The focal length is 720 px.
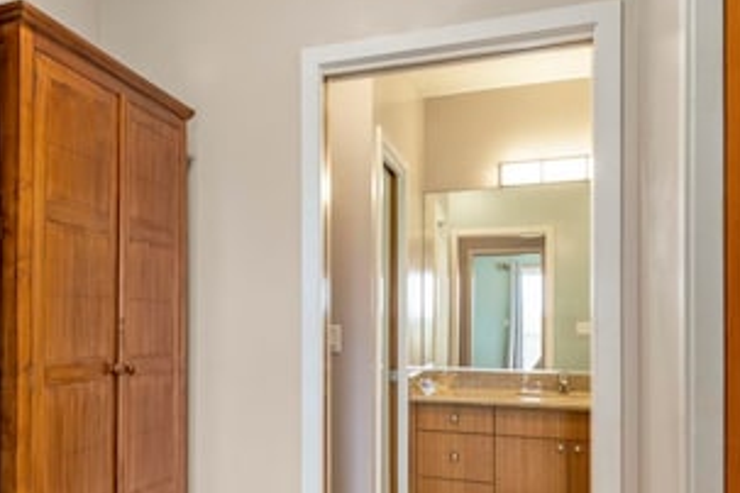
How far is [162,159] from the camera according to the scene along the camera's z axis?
2162mm

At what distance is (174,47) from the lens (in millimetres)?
2508

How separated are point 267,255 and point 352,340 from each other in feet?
3.33

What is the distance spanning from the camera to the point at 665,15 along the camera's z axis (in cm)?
173

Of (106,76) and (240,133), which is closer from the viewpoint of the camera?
(106,76)

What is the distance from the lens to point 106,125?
1851 mm

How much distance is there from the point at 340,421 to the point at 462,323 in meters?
1.61

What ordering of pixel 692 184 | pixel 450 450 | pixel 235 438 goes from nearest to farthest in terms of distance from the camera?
pixel 692 184, pixel 235 438, pixel 450 450

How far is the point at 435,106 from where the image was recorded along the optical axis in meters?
4.88

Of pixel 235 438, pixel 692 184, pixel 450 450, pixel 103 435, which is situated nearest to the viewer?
pixel 692 184

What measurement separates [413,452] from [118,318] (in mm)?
2768

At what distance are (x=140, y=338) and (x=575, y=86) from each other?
348 cm

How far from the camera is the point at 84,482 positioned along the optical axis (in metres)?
1.66

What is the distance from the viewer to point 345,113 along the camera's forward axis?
335 cm

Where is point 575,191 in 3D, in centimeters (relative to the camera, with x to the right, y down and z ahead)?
(113, -29, 461)

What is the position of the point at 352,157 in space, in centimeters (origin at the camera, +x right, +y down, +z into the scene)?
(-10, -39, 333)

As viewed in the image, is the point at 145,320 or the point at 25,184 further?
the point at 145,320

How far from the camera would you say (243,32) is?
8.08ft

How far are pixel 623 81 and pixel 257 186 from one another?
1074mm

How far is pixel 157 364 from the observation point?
81.6 inches

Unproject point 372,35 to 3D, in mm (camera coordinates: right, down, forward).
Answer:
(-18, -647, 2380)

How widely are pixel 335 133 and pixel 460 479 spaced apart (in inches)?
83.6

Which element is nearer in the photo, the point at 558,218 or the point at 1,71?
the point at 1,71
